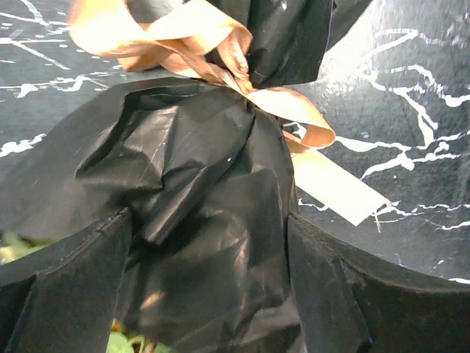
> What about the tan ribbon, within 50 mm of the jaw tips?
a. Yes
b. No
b.
